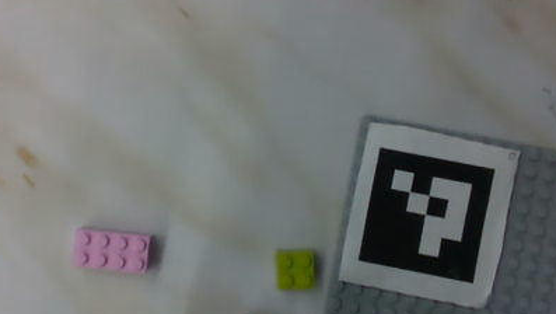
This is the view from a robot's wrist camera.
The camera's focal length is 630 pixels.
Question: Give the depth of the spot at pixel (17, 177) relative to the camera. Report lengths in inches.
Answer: 10.9

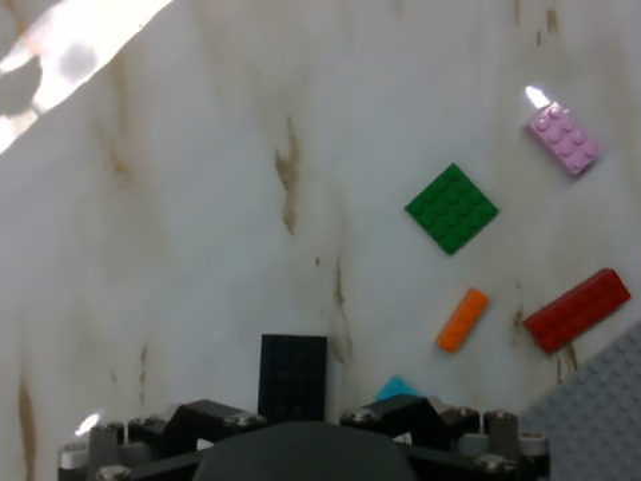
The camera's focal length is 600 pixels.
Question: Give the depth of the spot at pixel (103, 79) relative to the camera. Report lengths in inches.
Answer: 11.3

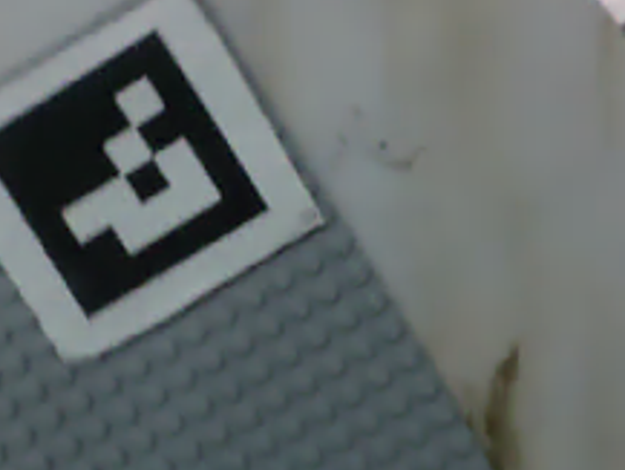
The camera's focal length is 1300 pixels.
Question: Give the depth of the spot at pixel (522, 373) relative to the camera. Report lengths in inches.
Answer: 12.4

